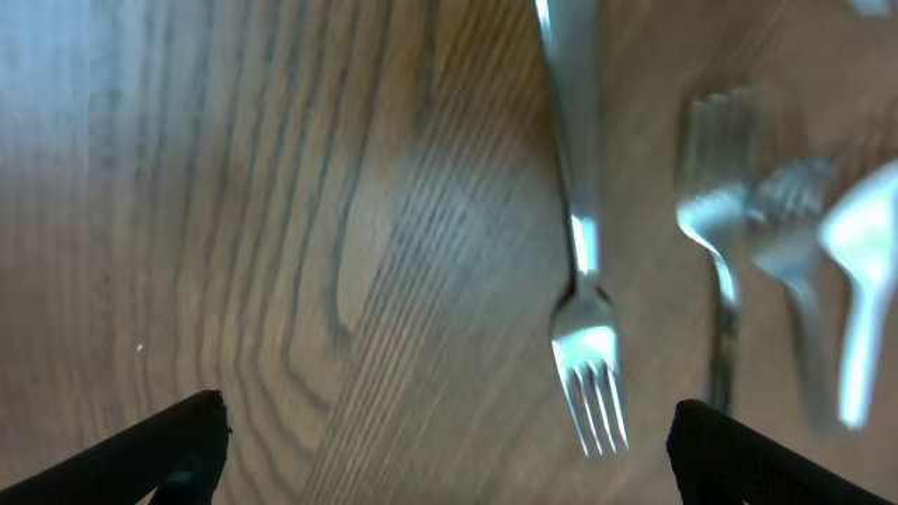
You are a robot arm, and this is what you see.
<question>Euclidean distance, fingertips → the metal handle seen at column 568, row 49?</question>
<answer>approx. 103mm</answer>
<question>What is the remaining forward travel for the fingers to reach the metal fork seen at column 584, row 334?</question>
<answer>approx. 77mm</answer>
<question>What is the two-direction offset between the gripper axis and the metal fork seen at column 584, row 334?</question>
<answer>right: 53mm, down: 35mm</answer>
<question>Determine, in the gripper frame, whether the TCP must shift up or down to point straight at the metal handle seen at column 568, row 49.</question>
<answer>up</answer>
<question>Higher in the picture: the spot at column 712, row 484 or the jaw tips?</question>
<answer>the jaw tips</answer>
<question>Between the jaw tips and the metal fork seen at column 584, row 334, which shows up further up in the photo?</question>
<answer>the metal fork seen at column 584, row 334</answer>
